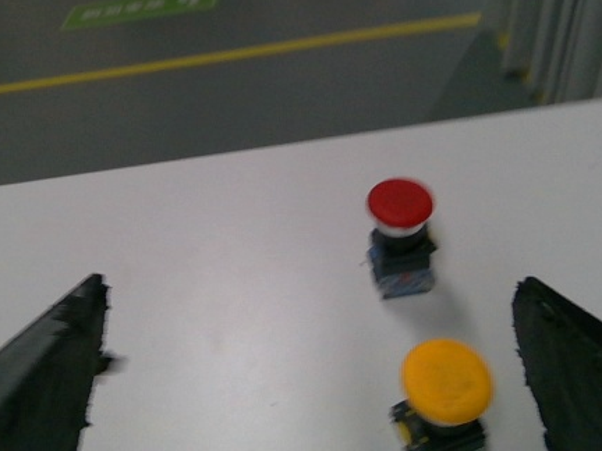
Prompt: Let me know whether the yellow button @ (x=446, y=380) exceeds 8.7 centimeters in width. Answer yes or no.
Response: No.

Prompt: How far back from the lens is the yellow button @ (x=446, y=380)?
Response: Roughly 23.4 centimeters.

